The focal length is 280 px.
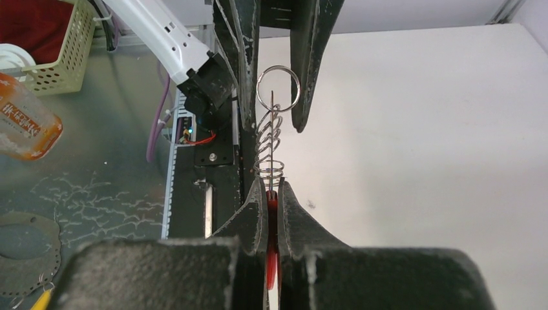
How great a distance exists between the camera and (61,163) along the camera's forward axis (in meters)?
0.508

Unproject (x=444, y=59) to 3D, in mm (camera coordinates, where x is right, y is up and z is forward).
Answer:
(398, 227, 652)

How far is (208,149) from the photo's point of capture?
51.8cm

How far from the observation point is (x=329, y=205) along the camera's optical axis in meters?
0.476

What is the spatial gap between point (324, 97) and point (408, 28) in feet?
1.283

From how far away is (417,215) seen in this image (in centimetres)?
46.6

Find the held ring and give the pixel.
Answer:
(278,87)

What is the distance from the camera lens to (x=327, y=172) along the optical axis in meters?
0.507

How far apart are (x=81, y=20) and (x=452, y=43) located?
884mm

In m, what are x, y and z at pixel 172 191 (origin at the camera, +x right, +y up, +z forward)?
(-0.180, -0.063, 0.482)

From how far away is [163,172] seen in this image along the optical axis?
501 mm

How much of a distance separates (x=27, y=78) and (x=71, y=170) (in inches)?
8.69

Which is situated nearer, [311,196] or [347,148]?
[311,196]

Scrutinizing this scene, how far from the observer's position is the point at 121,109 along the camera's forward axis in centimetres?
57.3

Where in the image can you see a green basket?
(55,58)

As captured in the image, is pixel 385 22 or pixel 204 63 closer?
pixel 204 63

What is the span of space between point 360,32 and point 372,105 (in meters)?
0.236

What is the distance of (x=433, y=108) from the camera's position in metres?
0.578

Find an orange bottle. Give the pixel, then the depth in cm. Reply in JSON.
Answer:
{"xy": [26, 123], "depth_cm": 46.1}

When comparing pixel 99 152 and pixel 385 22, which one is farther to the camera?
pixel 385 22
